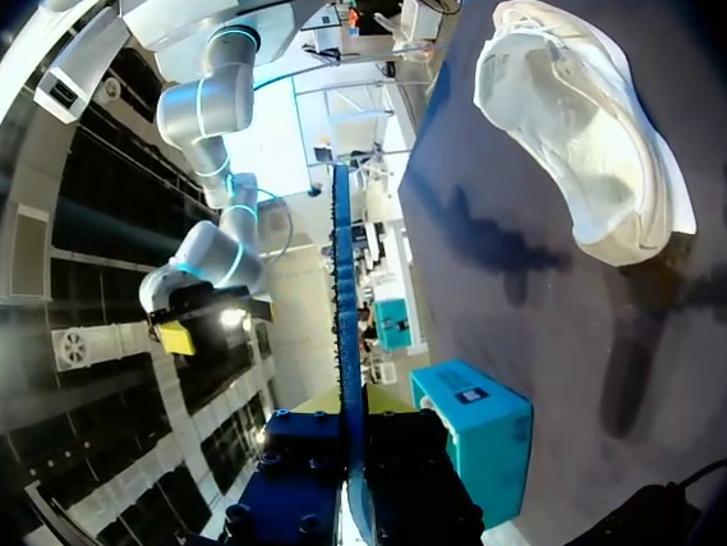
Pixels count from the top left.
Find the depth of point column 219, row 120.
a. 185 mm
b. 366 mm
b.
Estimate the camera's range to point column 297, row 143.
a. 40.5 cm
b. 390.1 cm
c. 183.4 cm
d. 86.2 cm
c.
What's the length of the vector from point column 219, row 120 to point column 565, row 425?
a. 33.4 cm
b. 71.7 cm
b.
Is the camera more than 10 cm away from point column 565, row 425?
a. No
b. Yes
b.
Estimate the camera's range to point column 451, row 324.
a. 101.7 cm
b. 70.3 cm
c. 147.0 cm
b.
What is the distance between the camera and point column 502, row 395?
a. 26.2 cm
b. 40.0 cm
b.
